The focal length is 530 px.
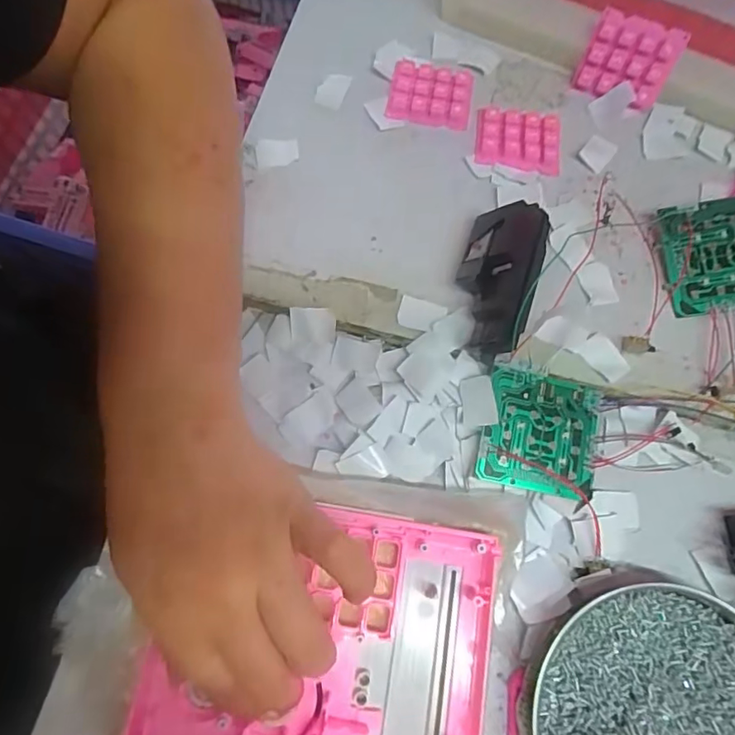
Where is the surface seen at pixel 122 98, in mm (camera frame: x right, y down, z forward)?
(-109, -120, 236)

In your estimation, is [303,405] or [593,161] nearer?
[303,405]

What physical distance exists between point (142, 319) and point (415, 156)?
23.6 cm

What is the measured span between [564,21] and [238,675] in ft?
1.490

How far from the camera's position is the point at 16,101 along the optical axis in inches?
32.48

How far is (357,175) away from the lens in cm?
37.1

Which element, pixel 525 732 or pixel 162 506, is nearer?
pixel 162 506

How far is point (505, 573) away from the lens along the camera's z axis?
28.0 cm

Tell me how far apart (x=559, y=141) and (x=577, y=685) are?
1.110 ft

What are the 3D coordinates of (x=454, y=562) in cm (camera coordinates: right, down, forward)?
(4.5, 10.1, 27.4)

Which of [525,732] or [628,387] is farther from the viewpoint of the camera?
[628,387]

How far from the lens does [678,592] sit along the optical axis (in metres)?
0.286

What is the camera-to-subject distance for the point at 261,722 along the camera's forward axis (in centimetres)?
25.2

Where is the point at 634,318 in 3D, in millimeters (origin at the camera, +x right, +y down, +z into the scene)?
(169, -31, 336)

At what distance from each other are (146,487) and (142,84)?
181mm

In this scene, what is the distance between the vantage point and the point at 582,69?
1.242ft

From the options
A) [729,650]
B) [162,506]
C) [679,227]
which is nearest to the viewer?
[162,506]

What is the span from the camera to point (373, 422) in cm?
31.6

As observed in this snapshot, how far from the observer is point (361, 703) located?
10.17 inches

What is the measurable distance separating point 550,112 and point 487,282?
15.7 centimetres

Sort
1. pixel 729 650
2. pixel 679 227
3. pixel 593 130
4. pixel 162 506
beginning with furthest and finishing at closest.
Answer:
1. pixel 593 130
2. pixel 679 227
3. pixel 729 650
4. pixel 162 506

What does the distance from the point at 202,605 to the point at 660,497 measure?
26.2cm

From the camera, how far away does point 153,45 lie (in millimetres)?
239
